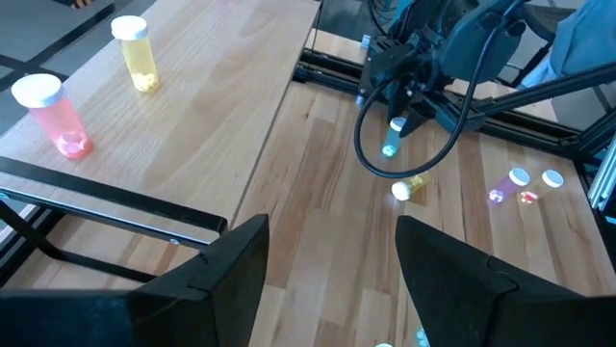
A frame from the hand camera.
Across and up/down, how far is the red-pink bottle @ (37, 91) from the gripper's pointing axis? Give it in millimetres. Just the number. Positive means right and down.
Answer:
[-189, -39]
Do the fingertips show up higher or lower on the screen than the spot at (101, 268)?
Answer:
higher
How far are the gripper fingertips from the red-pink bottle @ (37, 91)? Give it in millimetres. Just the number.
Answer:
222
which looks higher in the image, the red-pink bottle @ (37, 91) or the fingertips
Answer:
the red-pink bottle @ (37, 91)
